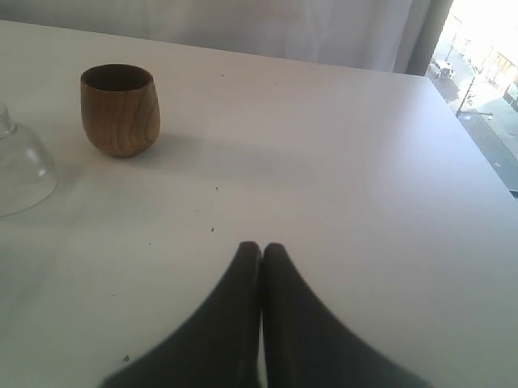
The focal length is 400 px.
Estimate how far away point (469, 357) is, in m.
0.286
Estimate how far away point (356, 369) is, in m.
0.060
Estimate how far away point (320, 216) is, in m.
0.388
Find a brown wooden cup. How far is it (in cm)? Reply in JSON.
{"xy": [119, 100], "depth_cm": 36.9}
